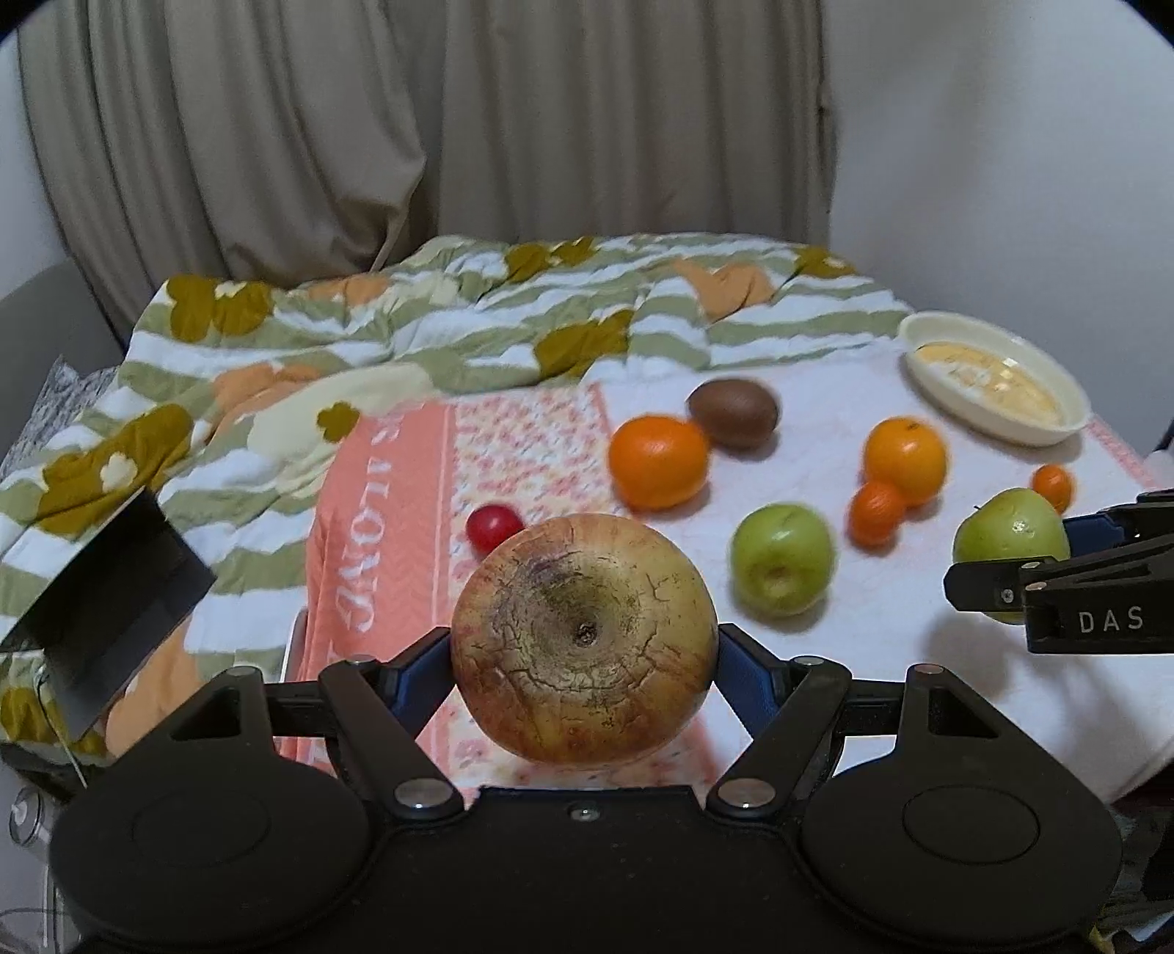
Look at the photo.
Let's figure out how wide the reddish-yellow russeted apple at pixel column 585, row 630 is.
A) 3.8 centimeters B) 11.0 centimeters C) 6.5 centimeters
C
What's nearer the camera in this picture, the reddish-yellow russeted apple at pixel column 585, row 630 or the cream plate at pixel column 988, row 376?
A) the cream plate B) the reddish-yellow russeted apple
B
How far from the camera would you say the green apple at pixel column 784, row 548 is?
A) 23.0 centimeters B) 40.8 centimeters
A
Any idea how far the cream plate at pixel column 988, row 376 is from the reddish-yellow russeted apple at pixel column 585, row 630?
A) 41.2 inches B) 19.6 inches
B
